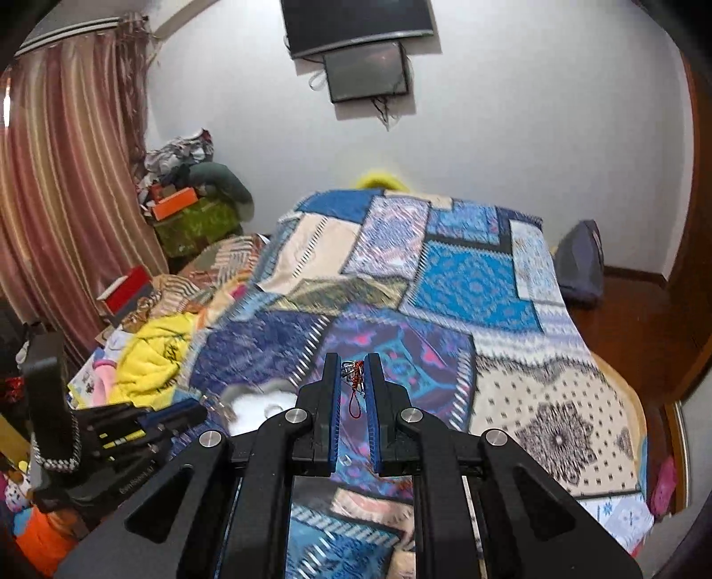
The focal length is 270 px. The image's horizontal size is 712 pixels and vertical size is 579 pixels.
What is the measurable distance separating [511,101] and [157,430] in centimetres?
155.7

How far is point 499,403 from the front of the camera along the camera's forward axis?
0.841ft

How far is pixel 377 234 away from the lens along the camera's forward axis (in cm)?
69.8

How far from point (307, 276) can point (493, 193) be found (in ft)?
3.746

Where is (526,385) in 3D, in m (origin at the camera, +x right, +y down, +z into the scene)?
(0.219, 0.110, 0.271)

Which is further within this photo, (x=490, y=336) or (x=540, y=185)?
(x=540, y=185)

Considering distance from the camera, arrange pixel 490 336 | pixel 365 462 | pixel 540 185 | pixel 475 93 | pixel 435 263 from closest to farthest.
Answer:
pixel 365 462
pixel 490 336
pixel 435 263
pixel 475 93
pixel 540 185

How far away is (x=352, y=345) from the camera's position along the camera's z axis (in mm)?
351

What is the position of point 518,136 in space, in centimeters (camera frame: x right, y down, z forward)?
(83.3, -77.0, 98.2)

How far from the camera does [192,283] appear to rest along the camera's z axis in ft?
3.165

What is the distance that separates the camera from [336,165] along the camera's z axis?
4.633 ft

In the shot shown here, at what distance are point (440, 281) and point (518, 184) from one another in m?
1.041

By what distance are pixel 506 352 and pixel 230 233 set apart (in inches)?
72.53

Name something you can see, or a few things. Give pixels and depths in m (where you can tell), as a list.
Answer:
- quilt [467, 276]: 0.561 m
- box [266, 401]: 0.293 m
- red cord [354, 401]

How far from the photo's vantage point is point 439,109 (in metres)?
1.052

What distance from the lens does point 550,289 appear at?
49.3cm

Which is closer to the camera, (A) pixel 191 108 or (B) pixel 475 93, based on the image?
(B) pixel 475 93

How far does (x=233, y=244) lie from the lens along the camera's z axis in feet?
3.746
